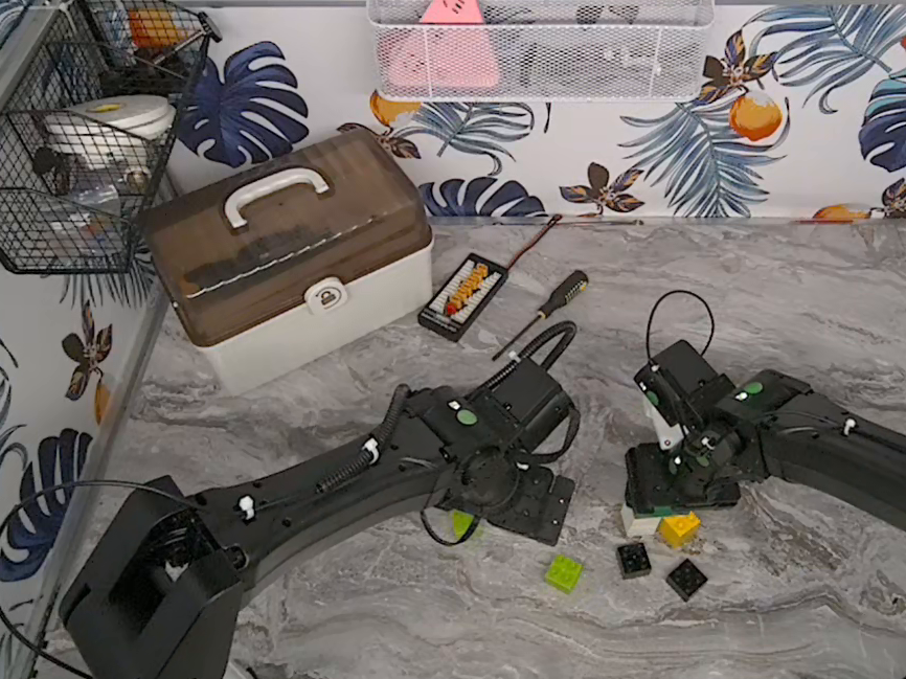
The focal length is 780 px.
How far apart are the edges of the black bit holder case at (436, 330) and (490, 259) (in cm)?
13.4
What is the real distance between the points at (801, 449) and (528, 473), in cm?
27.1
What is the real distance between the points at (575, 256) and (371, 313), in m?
0.351
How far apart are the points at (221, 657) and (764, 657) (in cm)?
59.9
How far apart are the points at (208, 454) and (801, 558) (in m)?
0.729
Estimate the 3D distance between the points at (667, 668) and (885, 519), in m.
0.373
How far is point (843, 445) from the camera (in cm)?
56.8
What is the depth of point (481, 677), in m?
0.819
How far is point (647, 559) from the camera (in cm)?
87.8
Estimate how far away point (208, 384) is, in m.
1.038
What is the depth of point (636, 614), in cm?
85.8
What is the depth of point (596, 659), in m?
0.830
